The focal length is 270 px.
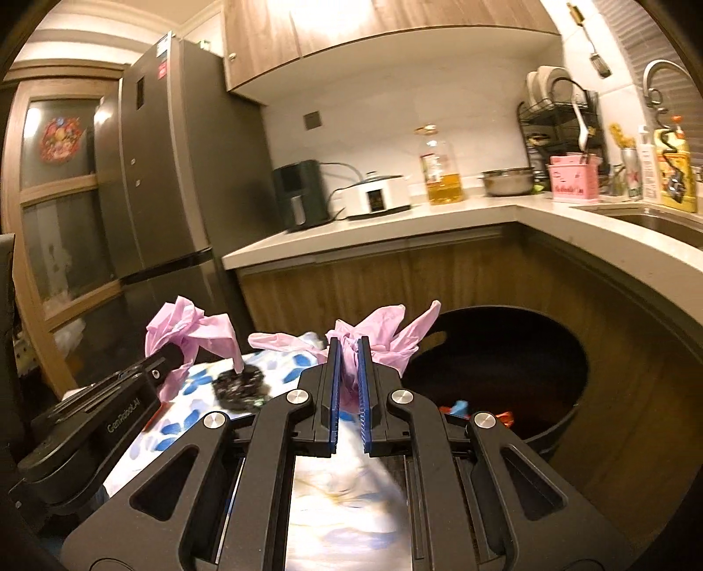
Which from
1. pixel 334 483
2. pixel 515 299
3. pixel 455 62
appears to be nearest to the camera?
pixel 334 483

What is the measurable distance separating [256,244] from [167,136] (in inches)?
22.17

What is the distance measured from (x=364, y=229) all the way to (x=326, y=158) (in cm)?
69.5

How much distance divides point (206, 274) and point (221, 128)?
624 mm

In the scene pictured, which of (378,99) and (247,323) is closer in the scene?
(247,323)

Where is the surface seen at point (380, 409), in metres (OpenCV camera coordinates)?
(0.010, 0.041, 0.077)

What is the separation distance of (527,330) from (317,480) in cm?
30.6

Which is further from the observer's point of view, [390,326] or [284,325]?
[284,325]

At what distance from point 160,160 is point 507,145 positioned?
4.933 feet

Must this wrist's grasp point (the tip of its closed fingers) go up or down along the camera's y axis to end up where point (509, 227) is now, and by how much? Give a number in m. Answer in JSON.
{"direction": "up", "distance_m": 0.188}

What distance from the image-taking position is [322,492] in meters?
0.200

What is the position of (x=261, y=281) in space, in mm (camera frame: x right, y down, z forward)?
(-310, 8, 920)

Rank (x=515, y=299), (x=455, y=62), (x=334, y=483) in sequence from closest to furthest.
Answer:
(x=334, y=483) → (x=515, y=299) → (x=455, y=62)

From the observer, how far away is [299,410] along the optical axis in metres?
0.073

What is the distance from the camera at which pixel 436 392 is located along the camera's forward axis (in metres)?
0.353

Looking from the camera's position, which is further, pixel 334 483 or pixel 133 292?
pixel 133 292

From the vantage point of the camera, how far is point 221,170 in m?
0.920

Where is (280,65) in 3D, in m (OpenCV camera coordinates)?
(-0.279, -0.887, 0.817)

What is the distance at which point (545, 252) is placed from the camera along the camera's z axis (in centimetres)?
52.9

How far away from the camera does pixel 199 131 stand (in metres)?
0.783

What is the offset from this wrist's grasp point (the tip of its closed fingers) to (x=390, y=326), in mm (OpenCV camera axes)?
(23, -9, 23)

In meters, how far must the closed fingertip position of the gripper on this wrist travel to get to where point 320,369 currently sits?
0.034

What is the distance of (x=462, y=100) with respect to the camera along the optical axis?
39.60 inches

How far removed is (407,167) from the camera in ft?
3.891

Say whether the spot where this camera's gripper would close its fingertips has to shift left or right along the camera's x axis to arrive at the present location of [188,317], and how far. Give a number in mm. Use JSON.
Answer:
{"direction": "left", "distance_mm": 117}

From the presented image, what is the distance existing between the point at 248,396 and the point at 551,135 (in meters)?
1.574

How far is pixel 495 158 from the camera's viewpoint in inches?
42.00
